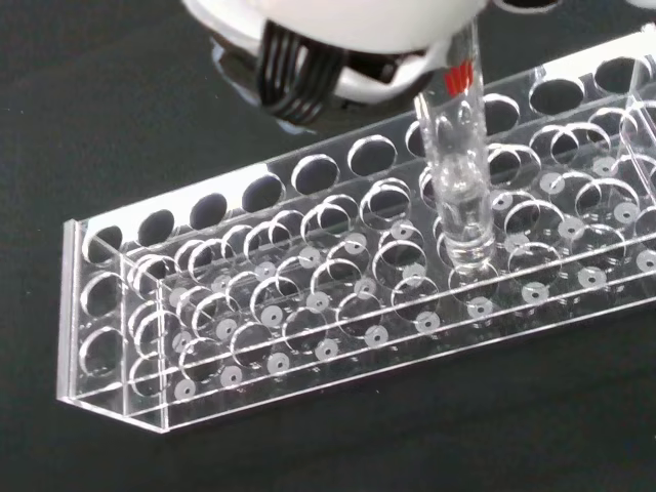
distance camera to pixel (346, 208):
30.3 centimetres.
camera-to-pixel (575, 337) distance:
26.5 centimetres.
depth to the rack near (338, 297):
28.8 centimetres.
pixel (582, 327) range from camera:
26.6 centimetres.
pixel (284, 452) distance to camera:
27.9 centimetres.
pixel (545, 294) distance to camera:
27.0 centimetres.
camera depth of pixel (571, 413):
25.4 centimetres.
